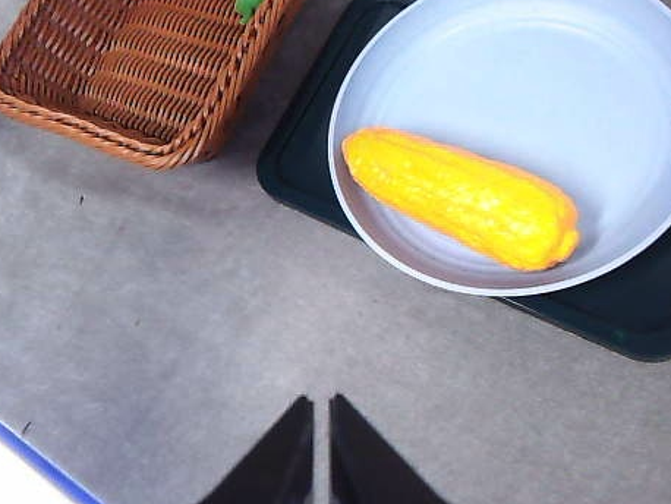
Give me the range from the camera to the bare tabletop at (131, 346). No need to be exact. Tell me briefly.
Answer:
Looks like 409 mm.
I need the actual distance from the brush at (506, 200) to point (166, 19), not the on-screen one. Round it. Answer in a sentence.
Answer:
I can't tell, because I don't see any brush.
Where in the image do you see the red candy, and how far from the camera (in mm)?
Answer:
I don't see the red candy anywhere in the frame.
